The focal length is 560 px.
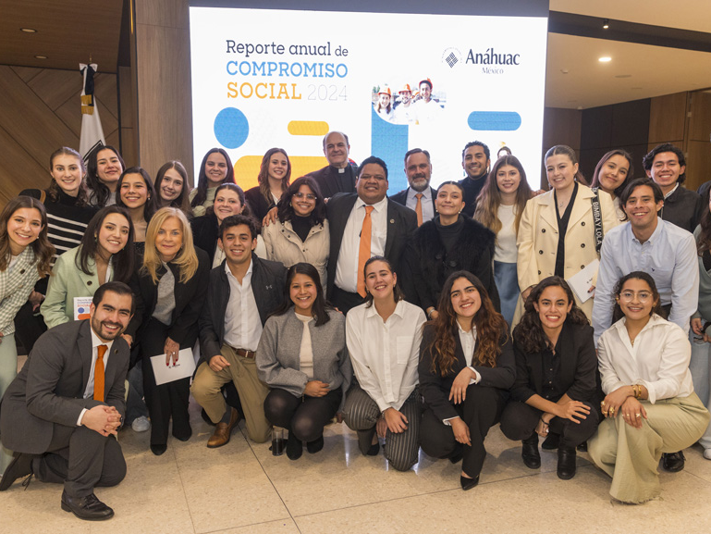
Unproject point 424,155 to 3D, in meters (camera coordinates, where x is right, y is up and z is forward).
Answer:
(0.48, 0.77, 3.85)

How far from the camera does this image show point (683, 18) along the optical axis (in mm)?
7081

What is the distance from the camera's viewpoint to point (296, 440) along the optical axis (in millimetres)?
3081

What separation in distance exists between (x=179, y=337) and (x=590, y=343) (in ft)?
7.44

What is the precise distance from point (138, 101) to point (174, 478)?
3348 mm

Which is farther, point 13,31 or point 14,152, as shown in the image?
point 14,152

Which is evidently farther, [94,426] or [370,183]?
[370,183]

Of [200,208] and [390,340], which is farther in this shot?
[200,208]

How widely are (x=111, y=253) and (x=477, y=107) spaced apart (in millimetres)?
3551

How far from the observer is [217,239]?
3.64 meters

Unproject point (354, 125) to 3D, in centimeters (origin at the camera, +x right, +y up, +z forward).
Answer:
(-1, 128, 508)

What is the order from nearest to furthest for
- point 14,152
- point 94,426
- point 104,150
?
point 94,426
point 104,150
point 14,152

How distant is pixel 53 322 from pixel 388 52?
3621 mm

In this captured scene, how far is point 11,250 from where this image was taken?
2756 mm

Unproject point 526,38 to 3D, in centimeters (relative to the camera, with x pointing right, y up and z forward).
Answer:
(160, 213, 523)

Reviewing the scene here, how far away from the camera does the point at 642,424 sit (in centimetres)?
263

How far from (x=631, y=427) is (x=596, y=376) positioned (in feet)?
1.17

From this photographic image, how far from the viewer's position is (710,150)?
11.3 meters

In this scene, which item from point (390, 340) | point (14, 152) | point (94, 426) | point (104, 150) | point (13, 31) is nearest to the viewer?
point (94, 426)

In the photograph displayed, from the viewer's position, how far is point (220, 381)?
3.28 meters

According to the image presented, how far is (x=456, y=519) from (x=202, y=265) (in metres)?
1.96

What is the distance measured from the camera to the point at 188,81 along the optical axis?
195 inches

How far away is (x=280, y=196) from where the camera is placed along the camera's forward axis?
12.7 feet
